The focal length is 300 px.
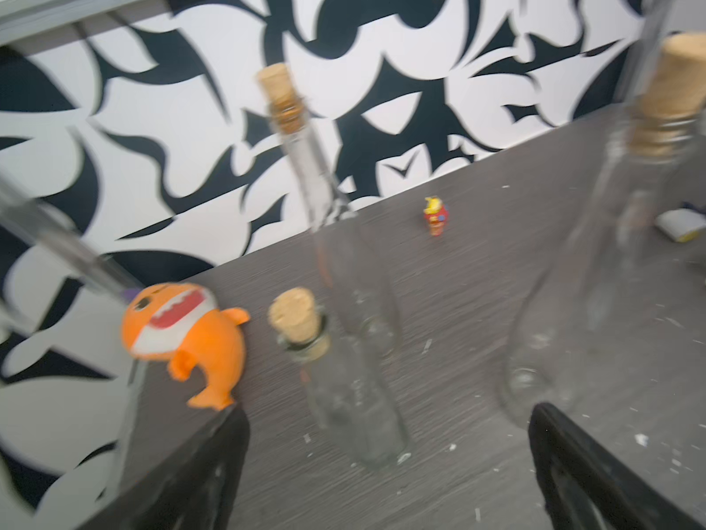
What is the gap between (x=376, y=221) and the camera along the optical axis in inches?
23.82

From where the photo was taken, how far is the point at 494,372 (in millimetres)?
363

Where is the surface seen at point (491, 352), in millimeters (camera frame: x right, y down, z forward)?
(186, 108, 378)

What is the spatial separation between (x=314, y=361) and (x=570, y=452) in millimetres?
132

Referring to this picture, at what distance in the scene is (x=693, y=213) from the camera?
38.4cm

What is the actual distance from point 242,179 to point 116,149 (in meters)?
0.17

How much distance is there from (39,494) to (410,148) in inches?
28.42

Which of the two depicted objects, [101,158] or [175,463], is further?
[101,158]

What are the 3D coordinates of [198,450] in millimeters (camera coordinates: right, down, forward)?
(-38, 43, 80)

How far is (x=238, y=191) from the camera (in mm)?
565

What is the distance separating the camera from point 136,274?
617 mm

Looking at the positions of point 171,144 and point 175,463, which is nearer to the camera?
point 175,463

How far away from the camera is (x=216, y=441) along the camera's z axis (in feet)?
0.28

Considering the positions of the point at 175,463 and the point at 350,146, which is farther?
the point at 350,146

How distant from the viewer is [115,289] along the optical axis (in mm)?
600

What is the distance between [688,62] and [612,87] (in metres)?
0.83

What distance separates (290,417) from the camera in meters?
0.41

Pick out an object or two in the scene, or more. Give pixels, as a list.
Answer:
- shorter corked bottle (354, 403)
- task bottle (594, 275)
